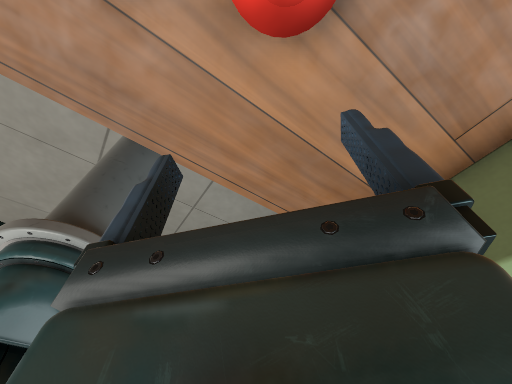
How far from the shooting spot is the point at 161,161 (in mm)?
145

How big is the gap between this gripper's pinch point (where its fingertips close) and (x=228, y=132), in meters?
0.166

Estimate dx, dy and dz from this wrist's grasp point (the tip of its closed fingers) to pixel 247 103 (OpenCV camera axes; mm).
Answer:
(-10, -80, 129)

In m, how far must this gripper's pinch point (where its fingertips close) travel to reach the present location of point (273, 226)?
0.094

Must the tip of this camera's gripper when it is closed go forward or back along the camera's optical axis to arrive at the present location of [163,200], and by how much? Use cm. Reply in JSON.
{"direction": "back", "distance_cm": 1.8}

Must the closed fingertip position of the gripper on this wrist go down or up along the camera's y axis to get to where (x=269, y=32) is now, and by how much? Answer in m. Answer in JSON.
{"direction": "up", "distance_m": 0.114}

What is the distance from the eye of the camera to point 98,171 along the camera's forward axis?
1.394 ft

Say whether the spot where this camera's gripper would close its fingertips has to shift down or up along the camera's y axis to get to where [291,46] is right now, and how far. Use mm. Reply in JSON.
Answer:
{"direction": "up", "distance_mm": 126}

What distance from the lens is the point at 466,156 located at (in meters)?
0.335

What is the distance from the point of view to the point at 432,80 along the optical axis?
0.265 metres

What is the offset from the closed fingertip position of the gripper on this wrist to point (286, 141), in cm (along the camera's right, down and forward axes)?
(4.3, -4.1, 16.4)

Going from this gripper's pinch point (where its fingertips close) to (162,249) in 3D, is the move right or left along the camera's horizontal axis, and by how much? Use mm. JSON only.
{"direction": "left", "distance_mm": 27}

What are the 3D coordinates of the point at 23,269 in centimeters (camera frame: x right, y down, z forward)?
(-28.2, 9.4, 27.4)

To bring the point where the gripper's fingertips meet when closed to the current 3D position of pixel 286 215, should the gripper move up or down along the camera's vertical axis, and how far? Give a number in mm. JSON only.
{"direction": "down", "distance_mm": 37}

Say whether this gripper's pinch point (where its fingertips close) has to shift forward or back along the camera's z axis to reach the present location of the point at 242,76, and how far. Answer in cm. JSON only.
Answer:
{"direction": "forward", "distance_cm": 10.9}

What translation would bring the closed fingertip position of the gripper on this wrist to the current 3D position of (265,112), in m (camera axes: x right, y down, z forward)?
(0.013, -0.071, 0.137)

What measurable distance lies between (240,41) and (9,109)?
1467 mm

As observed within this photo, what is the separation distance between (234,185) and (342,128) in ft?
0.804

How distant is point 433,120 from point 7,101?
1.633m

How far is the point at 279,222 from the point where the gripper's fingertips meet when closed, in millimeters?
93
